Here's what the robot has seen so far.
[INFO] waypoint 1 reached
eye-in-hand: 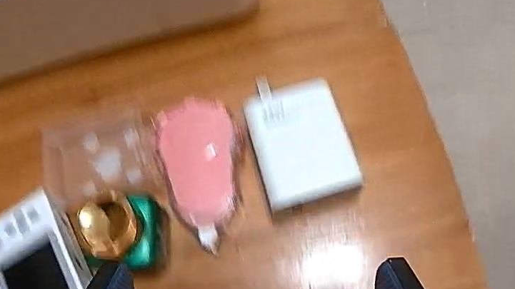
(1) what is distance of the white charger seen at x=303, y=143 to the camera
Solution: 20 centimeters
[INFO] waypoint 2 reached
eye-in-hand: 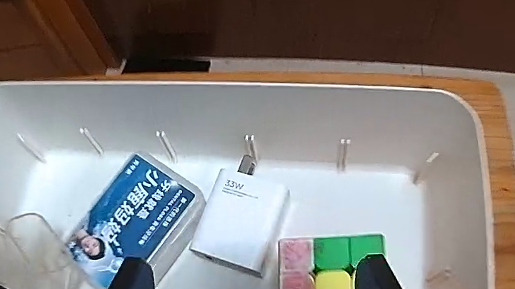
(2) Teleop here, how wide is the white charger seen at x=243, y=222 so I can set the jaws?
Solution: 5 centimeters
